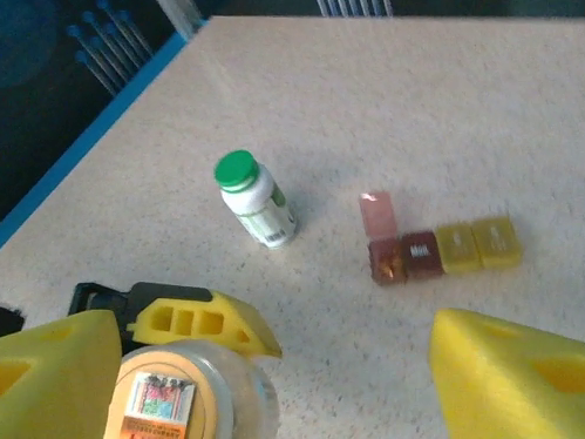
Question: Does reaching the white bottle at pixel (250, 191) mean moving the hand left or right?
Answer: left

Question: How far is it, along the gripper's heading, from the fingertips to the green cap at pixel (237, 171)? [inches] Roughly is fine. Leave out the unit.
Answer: 12

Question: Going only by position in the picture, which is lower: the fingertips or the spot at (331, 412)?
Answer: the spot at (331, 412)

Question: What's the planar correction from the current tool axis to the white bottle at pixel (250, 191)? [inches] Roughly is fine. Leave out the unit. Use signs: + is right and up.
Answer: (-1, -5)

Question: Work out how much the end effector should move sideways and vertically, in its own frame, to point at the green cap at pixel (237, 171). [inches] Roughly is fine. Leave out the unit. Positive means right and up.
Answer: (-1, -5)

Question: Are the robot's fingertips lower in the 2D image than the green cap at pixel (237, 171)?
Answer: yes

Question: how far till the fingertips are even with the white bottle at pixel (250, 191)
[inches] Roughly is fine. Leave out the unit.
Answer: 11

